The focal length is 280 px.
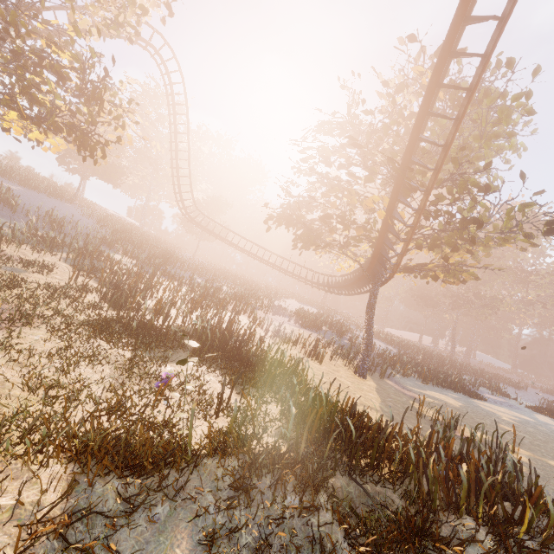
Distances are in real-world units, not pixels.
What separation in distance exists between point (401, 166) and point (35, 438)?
14253 mm

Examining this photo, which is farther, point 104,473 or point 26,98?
point 26,98

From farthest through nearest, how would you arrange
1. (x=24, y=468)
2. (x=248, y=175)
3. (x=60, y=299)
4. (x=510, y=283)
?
(x=248, y=175)
(x=510, y=283)
(x=60, y=299)
(x=24, y=468)

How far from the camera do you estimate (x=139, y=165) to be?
53562mm

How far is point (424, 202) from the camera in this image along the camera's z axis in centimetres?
1226

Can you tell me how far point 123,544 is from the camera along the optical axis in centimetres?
378

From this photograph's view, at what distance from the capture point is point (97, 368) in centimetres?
785

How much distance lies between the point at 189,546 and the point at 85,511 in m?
1.51

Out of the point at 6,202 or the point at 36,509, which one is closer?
the point at 36,509

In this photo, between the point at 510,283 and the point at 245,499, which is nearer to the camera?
the point at 245,499

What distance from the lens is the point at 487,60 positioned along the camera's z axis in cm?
901

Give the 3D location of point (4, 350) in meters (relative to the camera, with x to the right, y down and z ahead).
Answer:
(-6.32, 1.70, 6.43)

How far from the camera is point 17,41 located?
9.02 m

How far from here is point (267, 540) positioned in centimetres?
410

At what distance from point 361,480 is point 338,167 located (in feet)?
48.7

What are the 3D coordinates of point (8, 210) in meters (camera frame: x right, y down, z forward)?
(-19.21, -4.73, 19.80)

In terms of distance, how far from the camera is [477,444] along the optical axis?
11.8m

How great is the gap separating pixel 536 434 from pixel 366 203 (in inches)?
643

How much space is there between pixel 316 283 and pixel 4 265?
2766 cm

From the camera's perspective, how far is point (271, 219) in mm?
17797

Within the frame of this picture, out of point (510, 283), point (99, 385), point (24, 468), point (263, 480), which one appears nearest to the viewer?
point (24, 468)

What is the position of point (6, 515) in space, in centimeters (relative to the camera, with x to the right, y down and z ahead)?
(-324, 286, 332)

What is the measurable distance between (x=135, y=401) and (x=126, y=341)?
2890 mm
